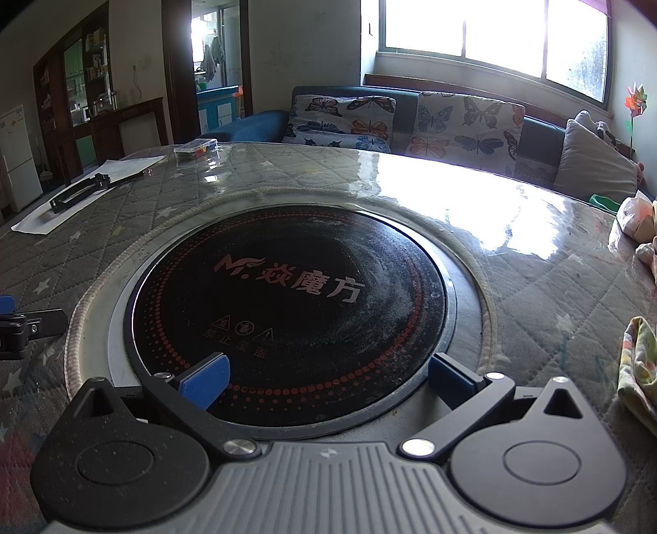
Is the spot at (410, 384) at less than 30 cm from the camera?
yes
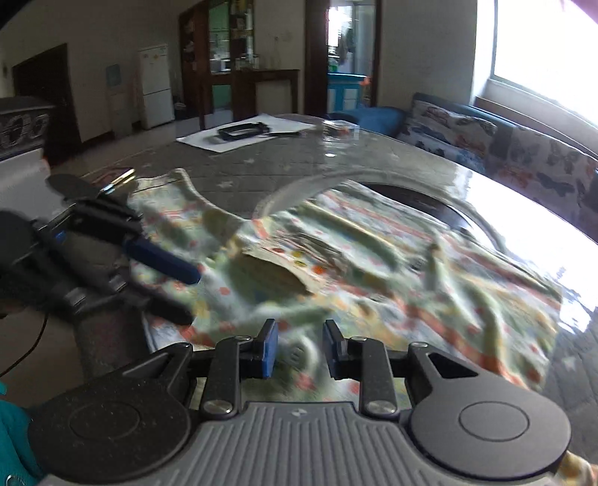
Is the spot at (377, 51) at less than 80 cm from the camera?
no
